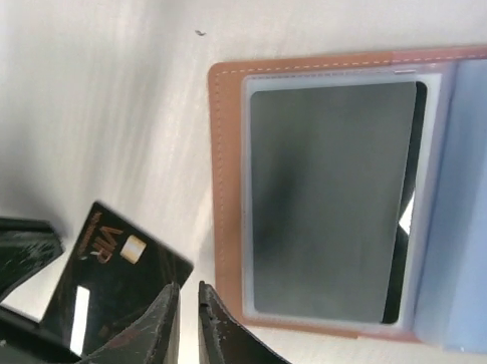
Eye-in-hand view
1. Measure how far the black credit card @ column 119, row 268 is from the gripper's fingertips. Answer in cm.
4.8cm
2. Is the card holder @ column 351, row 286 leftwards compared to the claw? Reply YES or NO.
NO
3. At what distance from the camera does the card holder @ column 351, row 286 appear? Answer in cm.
14.6cm
